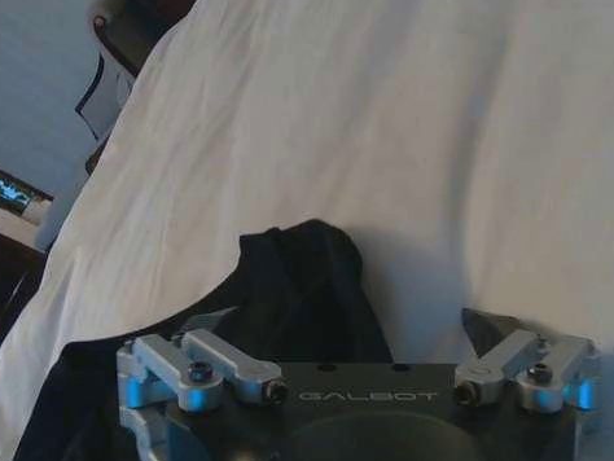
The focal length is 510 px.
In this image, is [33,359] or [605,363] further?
[33,359]

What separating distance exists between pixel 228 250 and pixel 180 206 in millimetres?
138

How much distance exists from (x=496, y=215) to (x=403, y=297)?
0.172 feet

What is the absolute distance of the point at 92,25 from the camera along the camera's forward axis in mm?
2600

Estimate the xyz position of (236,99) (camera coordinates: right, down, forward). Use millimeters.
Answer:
(-78, -146, 559)

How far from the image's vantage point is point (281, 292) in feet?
0.871

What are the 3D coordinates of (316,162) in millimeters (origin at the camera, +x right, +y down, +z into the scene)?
(7, -46, 339)

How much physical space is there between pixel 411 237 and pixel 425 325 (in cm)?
4.7

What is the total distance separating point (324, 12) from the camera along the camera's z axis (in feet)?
1.554

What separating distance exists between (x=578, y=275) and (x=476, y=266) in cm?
4.1

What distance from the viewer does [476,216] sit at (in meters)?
0.214

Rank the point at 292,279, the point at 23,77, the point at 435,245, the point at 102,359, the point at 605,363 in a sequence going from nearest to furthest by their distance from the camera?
1. the point at 605,363
2. the point at 435,245
3. the point at 292,279
4. the point at 102,359
5. the point at 23,77

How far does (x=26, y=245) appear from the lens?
474.5 cm

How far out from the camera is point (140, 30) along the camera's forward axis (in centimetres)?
288.8

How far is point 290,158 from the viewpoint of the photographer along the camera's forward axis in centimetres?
36.9

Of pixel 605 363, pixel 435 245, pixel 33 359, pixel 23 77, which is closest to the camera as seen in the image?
pixel 605 363

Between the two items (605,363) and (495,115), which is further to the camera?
(495,115)

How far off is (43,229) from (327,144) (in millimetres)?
3812

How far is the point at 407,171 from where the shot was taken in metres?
0.264

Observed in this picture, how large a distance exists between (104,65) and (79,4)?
15.77 inches

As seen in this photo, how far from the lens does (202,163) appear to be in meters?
0.519

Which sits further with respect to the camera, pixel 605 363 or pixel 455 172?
pixel 455 172

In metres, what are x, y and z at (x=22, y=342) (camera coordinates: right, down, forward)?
(-0.371, 0.146, 0.682)
